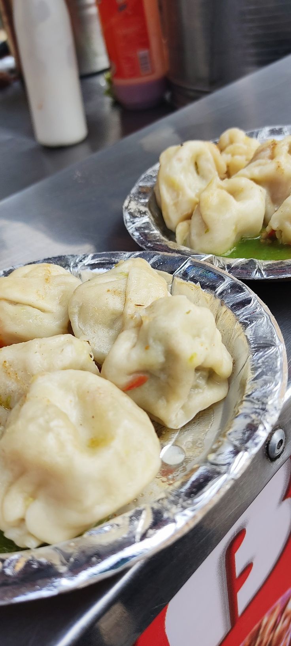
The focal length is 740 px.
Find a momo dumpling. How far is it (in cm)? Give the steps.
Location: (171, 360)
Opposite edges: (169, 298), (172, 428)
Span in pixels = √((172 - 169)² + (428 - 298)²) = 130 px
True span ≈ 4.6 cm
Depth = focal length · true span / span in pixels = 740 · 4.6 / 130 = 26.2 cm
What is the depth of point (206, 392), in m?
0.271
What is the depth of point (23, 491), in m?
0.240
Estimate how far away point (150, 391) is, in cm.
26.8
